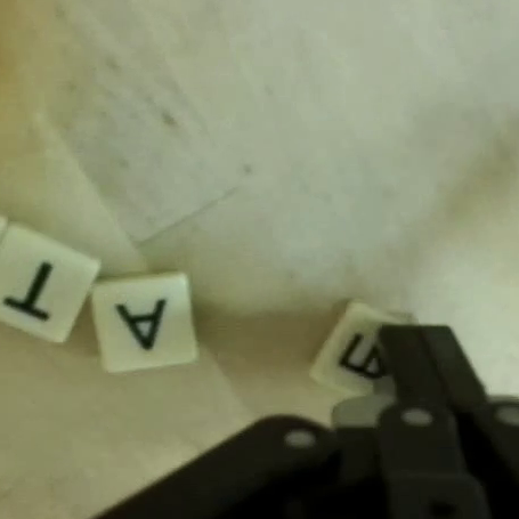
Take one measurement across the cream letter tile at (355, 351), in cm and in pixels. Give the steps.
Real span ≈ 2.0 cm
Edge pixels: (335, 389), (379, 309)
Apparent span = sqrt((379 - 335)^2 + (389 - 309)^2) = 91 px
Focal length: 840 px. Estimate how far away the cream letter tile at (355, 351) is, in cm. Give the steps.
Distance from the camera = focal length * real span / apparent span = 840 * 2.0 / 91 = 18.5 cm
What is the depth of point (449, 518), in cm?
9.5
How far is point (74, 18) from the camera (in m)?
0.15
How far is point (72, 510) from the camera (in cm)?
18.5
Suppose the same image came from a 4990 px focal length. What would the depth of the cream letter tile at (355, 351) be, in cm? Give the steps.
Distance from the camera = focal length * real span / apparent span = 4990 * 2.0 / 91 = 109.7 cm
